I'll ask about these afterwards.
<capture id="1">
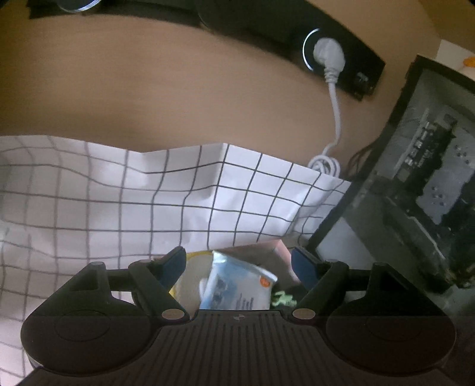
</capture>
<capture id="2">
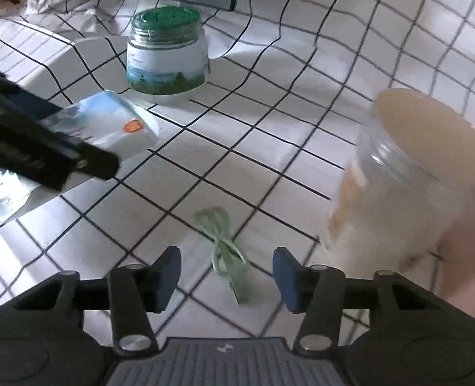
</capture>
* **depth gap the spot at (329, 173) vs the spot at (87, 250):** 0.063 m
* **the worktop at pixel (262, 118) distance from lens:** 0.287 m
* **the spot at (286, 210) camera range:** 0.220 m
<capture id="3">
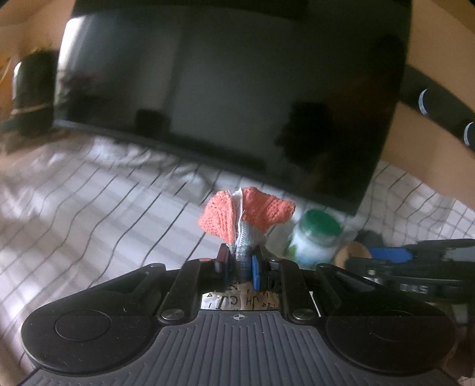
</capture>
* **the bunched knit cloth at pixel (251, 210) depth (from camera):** 0.154 m
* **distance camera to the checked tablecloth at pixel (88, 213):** 0.290 m
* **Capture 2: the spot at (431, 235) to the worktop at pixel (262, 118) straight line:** 0.193 m
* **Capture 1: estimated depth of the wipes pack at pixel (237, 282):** 0.238 m
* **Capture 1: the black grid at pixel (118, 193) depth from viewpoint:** 0.265 m
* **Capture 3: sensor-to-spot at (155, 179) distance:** 0.386 m
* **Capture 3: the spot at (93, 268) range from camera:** 0.254 m
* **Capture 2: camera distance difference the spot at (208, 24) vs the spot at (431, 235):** 0.205 m
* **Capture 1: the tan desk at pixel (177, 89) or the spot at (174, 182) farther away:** The spot at (174, 182)
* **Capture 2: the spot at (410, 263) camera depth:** 0.158 m
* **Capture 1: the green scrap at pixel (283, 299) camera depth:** 0.245 m
